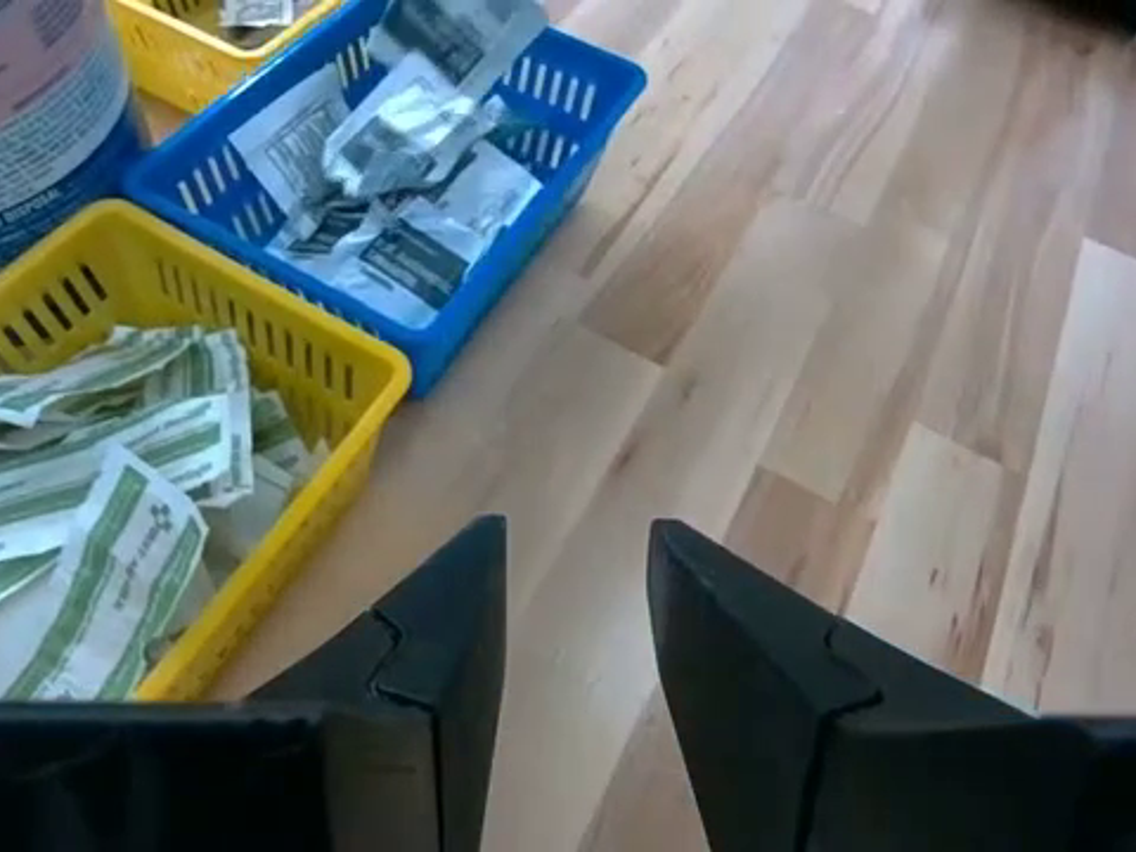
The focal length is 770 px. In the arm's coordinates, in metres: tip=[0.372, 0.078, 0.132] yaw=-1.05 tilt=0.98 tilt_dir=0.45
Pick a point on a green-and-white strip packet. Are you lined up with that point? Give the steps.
Green-and-white strip packet: at (62, 642)
Spot straight below the gripper: (504, 768)
Error right in the image ≈ -0.104 m
Error up in the image ≈ 0.012 m
Image right, in the arm's axes = (cos(yaw), sin(yaw)) = (cos(-1.05), sin(-1.05)) = (0.498, -0.867)
Image up, in the arm's axes = (-sin(yaw), cos(yaw)) = (0.867, 0.498)
Move = error right · image right + error up · image up = -0.104 · (0.498, -0.867) + 0.012 · (0.867, 0.498) = (-0.041, 0.096) m
New position = tip + move = (0.372, 0.078) + (-0.041, 0.096) = (0.331, 0.174) m
Distance to move = √((-0.041)² + 0.096²) = 0.104 m
Lined up (within 0.02 m)? 0.104 ≥ 0.02, so no
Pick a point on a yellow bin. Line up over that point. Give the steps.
Yellow bin: at (119, 270)
Spot straight below the gripper: (504, 768)
Error right in the image ≈ -0.126 m
Error up in the image ≈ 0.129 m
Image right, in the arm's axes = (cos(yaw), sin(yaw)) = (cos(-1.05), sin(-1.05)) = (0.498, -0.867)
Image up, in the arm's axes = (-sin(yaw), cos(yaw)) = (0.867, 0.498)
Move = error right · image right + error up · image up = -0.126 · (0.498, -0.867) + 0.129 · (0.867, 0.498) = (0.049, 0.173) m
New position = tip + move = (0.372, 0.078) + (0.049, 0.173) = (0.421, 0.251) m
Distance to move = √(0.049² + 0.173²) = 0.180 m
Lined up before the move (within 0.02 m)? 0.180 ≥ 0.02, so no
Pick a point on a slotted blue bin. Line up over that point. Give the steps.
Slotted blue bin: at (571, 86)
Spot straight below the gripper: (504, 768)
Error right in the image ≈ 0.017 m
Error up in the image ≈ 0.232 m
Image right, in the arm's axes = (cos(yaw), sin(yaw)) = (cos(-1.05), sin(-1.05)) = (0.498, -0.867)
Image up, in the arm's axes = (-sin(yaw), cos(yaw)) = (0.867, 0.498)
Move = error right · image right + error up · image up = 0.017 · (0.498, -0.867) + 0.232 · (0.867, 0.498) = (0.210, 0.101) m
New position = tip + move = (0.372, 0.078) + (0.210, 0.101) = (0.582, 0.179) m
Distance to move = √(0.210² + 0.101²) = 0.233 m
Lined up before the move (within 0.02 m)? 0.233 ≥ 0.02, so no
